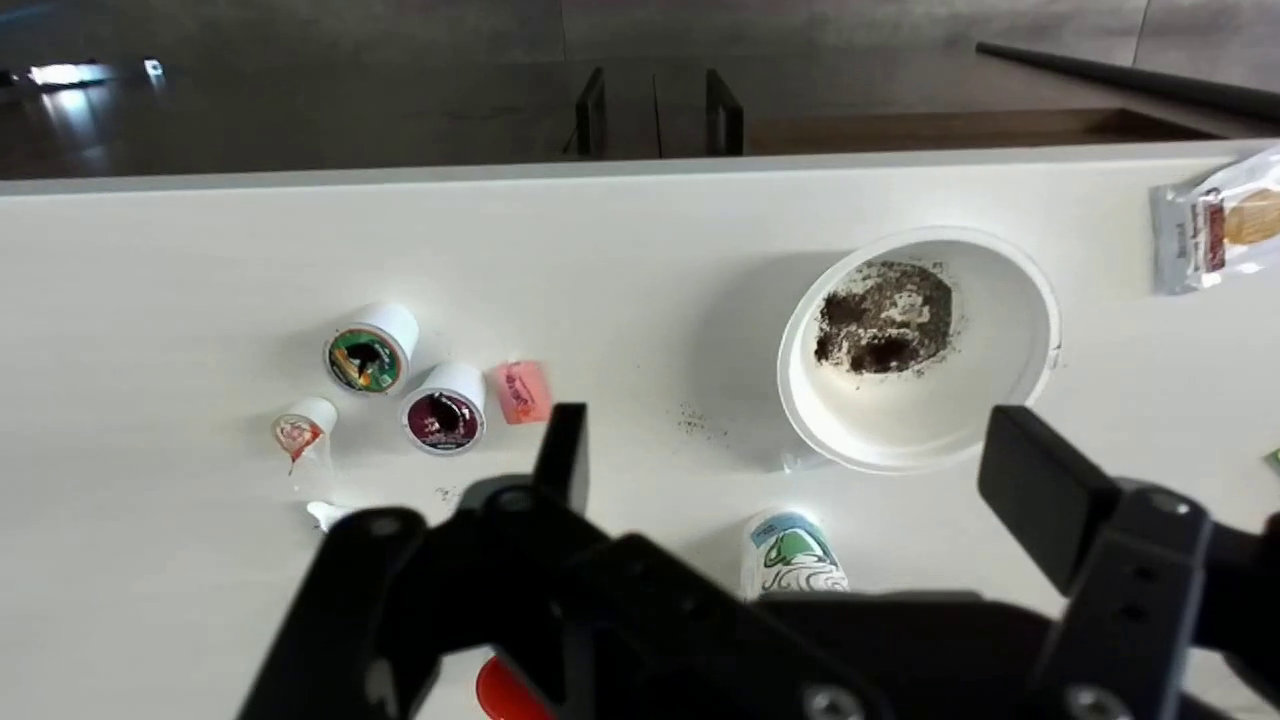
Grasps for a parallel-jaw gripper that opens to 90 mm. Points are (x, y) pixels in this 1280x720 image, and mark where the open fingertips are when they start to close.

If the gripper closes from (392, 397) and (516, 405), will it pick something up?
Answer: Yes

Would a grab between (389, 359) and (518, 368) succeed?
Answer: No

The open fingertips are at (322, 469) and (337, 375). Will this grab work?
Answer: Yes

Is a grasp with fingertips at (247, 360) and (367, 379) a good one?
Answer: No

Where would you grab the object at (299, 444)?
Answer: [[274, 394], [356, 444]]

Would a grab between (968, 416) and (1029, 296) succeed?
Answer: No

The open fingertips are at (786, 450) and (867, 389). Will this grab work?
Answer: Yes

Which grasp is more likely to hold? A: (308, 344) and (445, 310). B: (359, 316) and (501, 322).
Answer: A

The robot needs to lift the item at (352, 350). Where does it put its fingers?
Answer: [[312, 341], [450, 335]]

